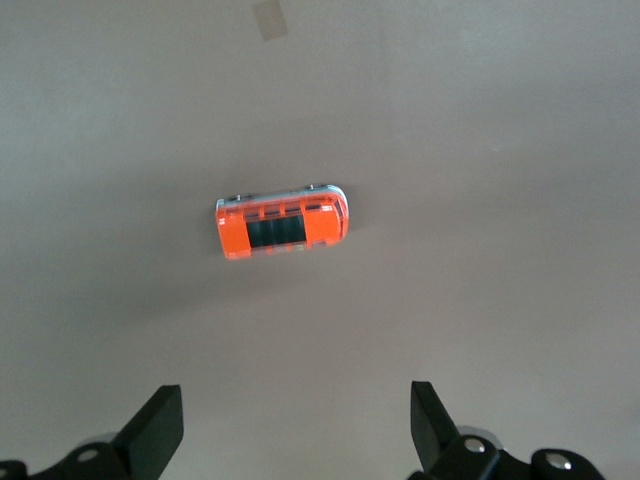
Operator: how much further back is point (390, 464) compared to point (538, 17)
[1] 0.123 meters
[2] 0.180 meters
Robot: 2
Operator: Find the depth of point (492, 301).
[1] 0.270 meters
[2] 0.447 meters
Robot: 2
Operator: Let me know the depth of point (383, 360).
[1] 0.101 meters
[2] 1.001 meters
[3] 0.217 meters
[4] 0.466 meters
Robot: 4
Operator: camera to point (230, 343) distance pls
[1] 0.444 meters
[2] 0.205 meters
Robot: 1
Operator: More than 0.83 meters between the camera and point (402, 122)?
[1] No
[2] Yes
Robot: 1
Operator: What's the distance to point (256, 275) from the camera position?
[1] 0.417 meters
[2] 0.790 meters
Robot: 1
